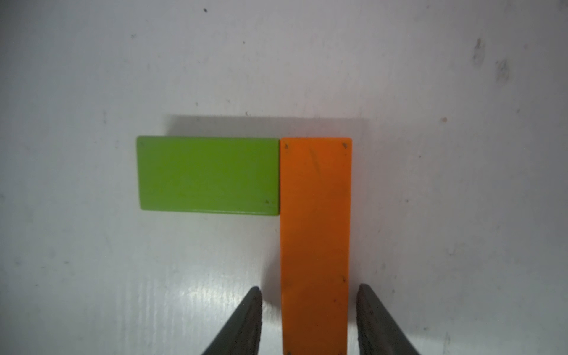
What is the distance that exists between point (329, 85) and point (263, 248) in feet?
0.254

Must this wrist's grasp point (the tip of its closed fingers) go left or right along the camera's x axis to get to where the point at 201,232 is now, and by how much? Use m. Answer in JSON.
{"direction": "left", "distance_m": 0.050}

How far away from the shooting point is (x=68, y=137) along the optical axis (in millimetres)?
97

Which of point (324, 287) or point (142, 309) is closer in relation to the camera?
point (324, 287)

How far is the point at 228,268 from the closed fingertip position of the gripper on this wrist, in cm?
3.9

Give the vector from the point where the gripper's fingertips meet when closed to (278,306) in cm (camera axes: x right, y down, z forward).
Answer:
(-1.2, 0.6, 0.4)

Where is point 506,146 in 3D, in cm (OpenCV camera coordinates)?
(9.3, -1.5, 8.7)

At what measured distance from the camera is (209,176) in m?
0.082

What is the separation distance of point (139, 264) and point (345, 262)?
0.101 metres

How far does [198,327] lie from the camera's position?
0.101m

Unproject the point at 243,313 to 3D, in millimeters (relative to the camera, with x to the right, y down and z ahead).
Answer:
(-19, 47, 77)

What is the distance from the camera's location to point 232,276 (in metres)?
0.099

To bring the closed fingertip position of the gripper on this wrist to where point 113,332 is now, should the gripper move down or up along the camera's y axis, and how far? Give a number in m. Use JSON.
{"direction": "down", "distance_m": 0.022}

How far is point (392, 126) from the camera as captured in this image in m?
0.089

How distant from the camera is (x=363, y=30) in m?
0.087

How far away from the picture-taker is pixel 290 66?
0.293 feet

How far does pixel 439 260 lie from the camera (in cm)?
9.2

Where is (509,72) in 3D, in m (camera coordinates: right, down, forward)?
(0.092, -0.044, 0.085)

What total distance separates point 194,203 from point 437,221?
10.7cm

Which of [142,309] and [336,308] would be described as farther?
[142,309]

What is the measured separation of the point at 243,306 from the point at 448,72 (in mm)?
126

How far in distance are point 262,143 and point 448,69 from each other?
0.281 feet

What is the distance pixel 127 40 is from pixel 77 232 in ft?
0.301

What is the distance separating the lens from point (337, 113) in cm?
9.0
